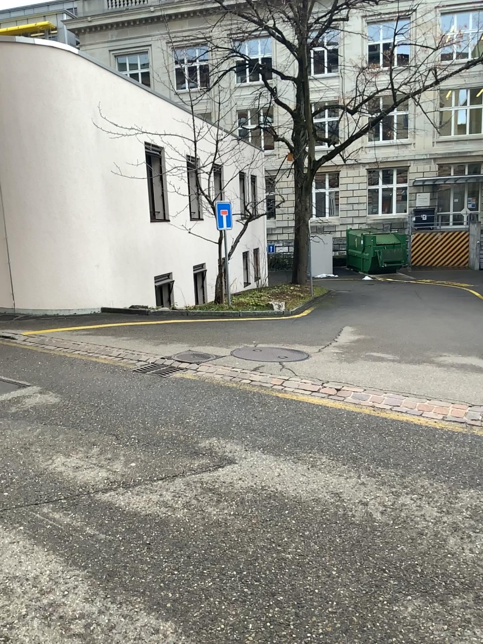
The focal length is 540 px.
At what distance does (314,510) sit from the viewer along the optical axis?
2.93 m

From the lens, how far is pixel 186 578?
2363mm

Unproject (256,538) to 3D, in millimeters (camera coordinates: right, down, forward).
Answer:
(80, 1111, 2664)

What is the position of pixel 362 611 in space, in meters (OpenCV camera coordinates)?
(0.50, 1.21, 2.19)

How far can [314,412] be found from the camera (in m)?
4.43

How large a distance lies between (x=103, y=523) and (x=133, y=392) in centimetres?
218

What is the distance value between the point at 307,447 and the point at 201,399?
130cm

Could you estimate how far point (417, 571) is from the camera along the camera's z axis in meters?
2.42

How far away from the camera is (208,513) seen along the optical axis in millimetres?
2893

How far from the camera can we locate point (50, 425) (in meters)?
4.08

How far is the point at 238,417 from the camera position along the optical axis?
14.2 ft

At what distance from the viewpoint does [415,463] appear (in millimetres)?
3494

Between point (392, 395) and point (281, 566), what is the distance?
269cm

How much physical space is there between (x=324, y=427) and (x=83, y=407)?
199 cm

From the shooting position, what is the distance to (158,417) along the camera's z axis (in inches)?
169

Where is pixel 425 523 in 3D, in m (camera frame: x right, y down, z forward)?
(0.97, 1.09, 2.80)

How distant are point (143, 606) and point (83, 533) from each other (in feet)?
2.10
